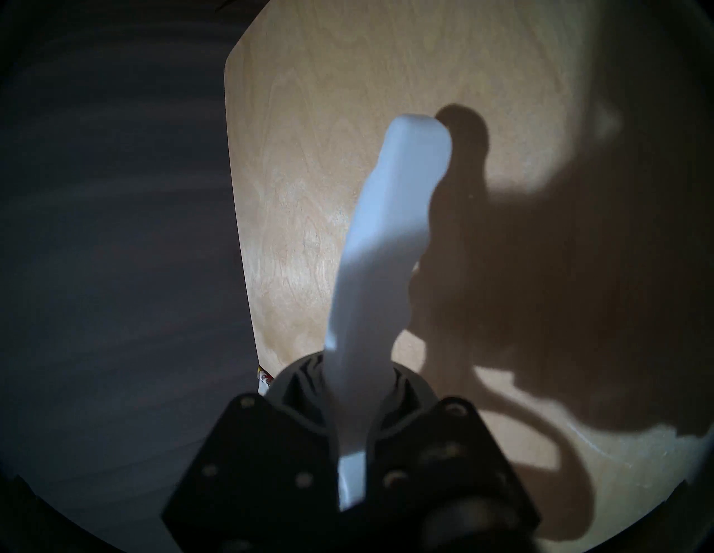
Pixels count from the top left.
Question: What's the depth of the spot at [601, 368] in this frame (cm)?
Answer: The depth is 6.8 cm.

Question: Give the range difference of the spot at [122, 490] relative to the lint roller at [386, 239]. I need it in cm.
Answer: Roughly 69.7 cm farther from the camera.

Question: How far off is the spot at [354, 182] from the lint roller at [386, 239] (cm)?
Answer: Around 7.7 cm, point to point.

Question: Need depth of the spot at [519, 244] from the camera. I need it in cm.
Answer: The depth is 8.3 cm.

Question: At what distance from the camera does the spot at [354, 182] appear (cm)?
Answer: Depth: 13.8 cm.

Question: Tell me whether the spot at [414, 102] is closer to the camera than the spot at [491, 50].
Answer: no

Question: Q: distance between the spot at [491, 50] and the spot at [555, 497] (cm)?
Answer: ~16.5 cm

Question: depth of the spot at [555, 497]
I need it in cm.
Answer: Roughly 8.3 cm.

